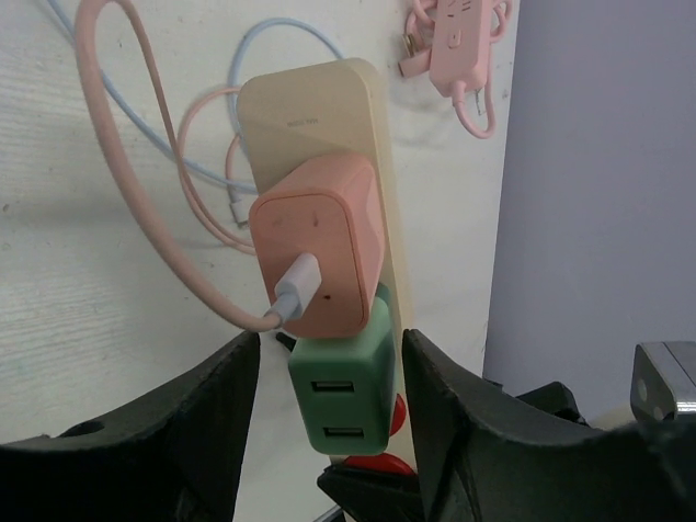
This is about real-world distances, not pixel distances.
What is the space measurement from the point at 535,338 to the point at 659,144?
307 mm

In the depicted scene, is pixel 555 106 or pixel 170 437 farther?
pixel 555 106

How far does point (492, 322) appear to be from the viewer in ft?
2.25

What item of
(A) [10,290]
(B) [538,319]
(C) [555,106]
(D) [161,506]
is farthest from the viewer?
(B) [538,319]

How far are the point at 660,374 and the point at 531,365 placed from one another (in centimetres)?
52.1

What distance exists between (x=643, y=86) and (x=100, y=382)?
639mm

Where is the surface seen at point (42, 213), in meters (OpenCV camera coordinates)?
(-0.156, -0.024, 0.219)

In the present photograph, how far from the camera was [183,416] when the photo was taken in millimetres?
80

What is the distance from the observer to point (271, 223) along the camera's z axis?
4.24 inches

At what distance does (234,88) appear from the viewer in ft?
0.92

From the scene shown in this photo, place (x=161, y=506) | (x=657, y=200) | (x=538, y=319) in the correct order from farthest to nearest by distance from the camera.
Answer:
(x=538, y=319)
(x=657, y=200)
(x=161, y=506)

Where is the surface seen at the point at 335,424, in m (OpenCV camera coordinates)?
(-0.004, 0.050, 0.129)

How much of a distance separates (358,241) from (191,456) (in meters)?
0.06

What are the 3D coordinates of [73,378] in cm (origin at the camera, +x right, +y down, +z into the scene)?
(-15.5, 6.7, 24.1)

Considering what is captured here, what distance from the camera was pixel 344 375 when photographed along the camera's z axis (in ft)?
0.40

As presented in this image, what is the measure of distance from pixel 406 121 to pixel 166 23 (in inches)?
9.35

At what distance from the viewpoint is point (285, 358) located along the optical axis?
0.35 m

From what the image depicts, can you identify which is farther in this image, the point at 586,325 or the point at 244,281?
the point at 586,325

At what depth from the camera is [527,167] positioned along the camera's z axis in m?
0.62

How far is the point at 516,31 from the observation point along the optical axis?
605mm

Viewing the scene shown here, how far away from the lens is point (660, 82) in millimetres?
502

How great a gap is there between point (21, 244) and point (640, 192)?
623mm

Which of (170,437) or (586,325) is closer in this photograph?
(170,437)
